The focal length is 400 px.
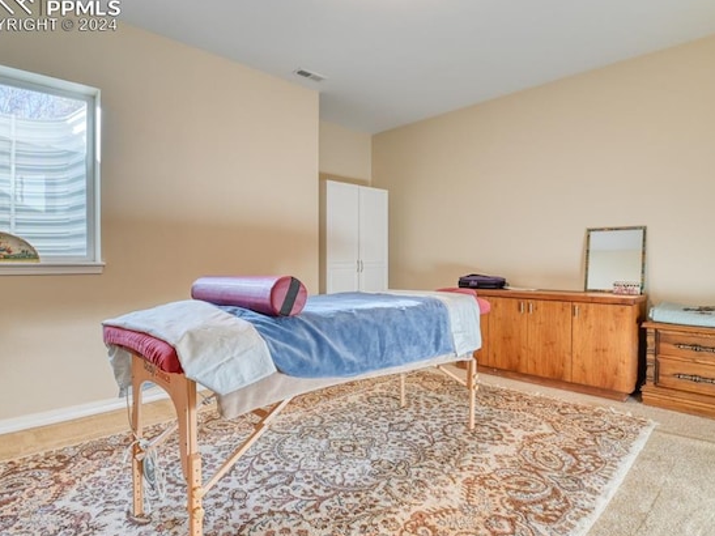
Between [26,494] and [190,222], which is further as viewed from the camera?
[190,222]

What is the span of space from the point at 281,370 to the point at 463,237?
131 inches

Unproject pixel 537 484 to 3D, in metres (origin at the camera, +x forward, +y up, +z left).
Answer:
(1.74, -0.96, -0.80)

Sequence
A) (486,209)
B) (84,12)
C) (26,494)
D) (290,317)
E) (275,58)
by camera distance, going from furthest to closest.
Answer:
(486,209) > (275,58) > (84,12) > (26,494) > (290,317)

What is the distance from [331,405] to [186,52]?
2.84 metres

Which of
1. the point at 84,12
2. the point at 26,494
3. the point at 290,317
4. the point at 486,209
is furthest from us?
the point at 486,209

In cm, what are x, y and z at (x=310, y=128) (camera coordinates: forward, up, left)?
(380, 133, 44)

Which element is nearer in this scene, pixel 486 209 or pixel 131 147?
pixel 131 147

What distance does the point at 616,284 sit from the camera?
315cm

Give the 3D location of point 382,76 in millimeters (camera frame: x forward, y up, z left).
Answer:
(3499, 1697, -225)

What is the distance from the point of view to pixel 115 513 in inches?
63.3

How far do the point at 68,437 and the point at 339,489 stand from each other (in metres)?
1.70

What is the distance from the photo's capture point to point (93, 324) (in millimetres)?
2745

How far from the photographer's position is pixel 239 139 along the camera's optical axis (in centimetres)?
337

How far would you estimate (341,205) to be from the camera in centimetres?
430

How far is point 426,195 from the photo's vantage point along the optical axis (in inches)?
182

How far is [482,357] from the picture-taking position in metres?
3.61

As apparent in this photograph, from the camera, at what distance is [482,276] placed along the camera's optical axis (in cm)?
382

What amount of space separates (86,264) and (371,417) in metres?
2.09

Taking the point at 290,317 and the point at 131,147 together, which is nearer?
the point at 290,317

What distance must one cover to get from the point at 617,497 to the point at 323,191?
11.2ft

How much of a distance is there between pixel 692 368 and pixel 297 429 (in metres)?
2.62

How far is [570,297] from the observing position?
306cm
